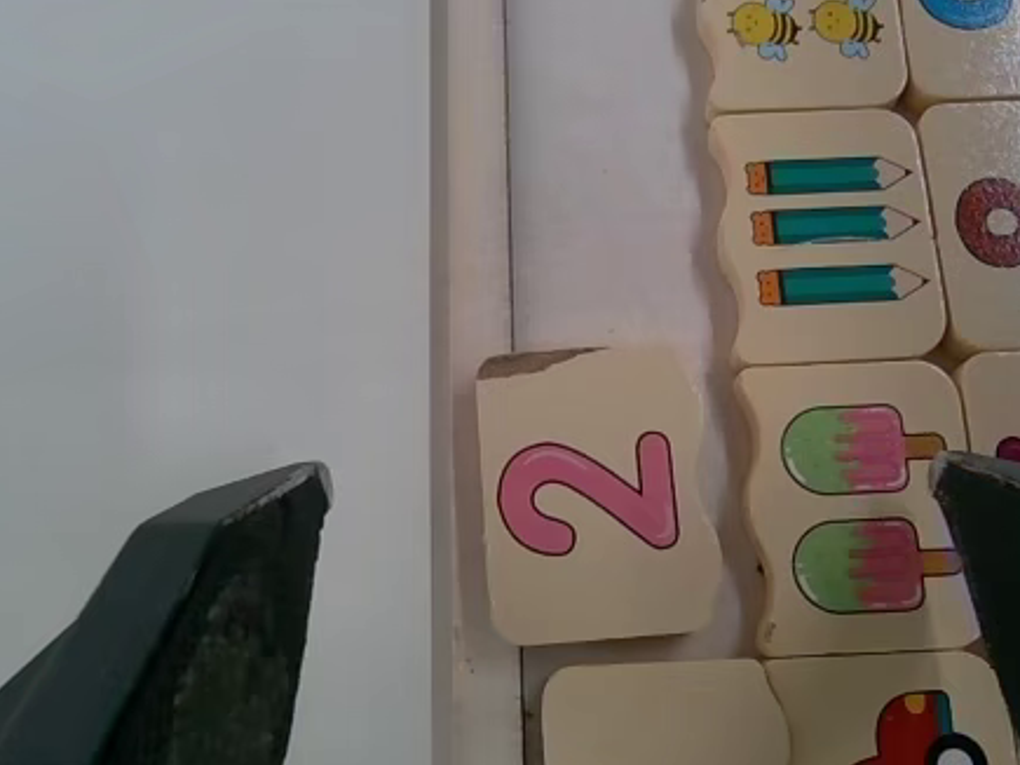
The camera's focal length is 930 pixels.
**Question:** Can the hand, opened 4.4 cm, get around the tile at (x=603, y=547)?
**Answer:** yes

